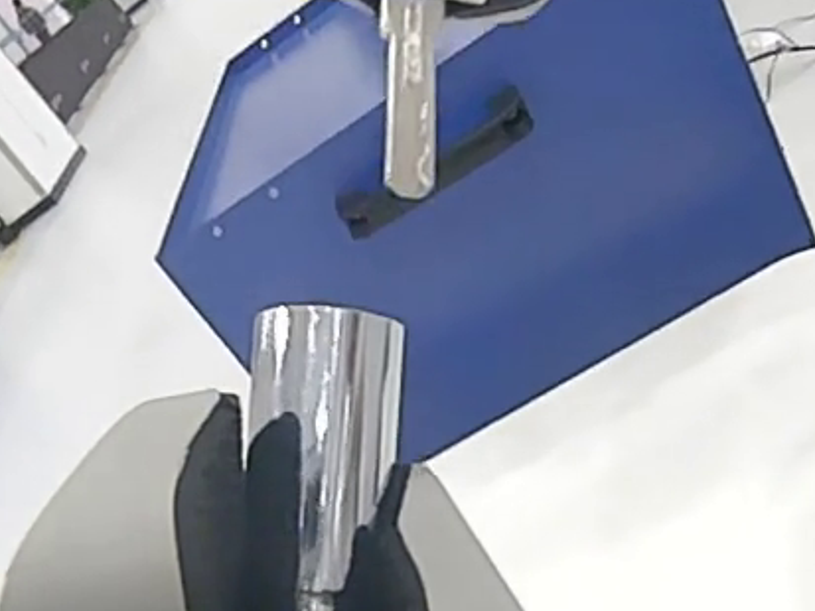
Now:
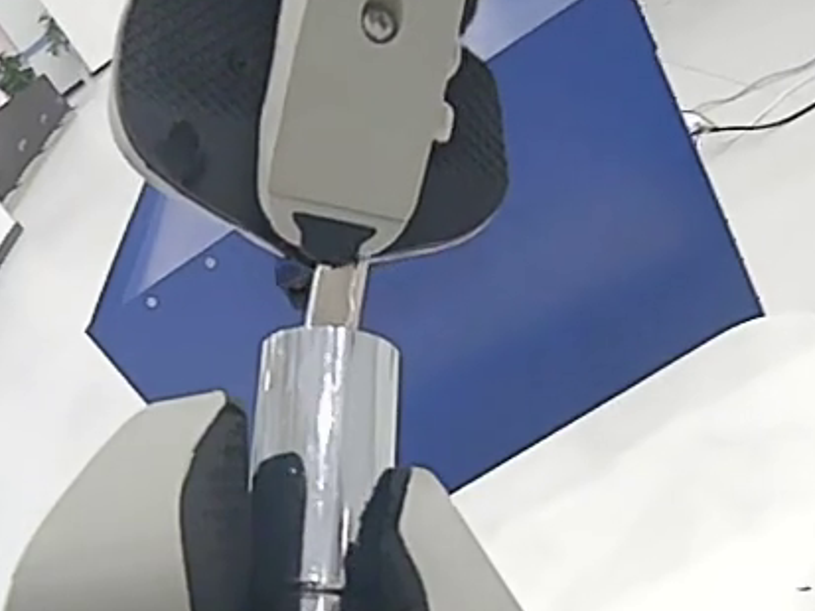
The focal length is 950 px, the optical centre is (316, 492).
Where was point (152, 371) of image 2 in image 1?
[219, 299]
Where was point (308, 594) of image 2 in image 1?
moved
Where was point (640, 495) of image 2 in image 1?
[678, 424]
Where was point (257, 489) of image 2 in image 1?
moved
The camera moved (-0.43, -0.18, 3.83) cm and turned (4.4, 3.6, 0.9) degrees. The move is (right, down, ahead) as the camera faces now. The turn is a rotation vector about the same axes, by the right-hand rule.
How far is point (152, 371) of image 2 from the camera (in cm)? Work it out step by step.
Match in image 1: (219, 299)
Lens distortion: small
Without the rotation = (219, 299) rotated by (-4.4, -3.6, -0.9) degrees = (157, 375)
Disparity in x = 157 − 152 = 5 px, too small to triangulate
Estimated depth ≈ 66.9 cm
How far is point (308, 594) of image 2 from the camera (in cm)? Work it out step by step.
Match in image 1: it moved, so can't triangulate
Estimated depth ≈ 11.6 cm
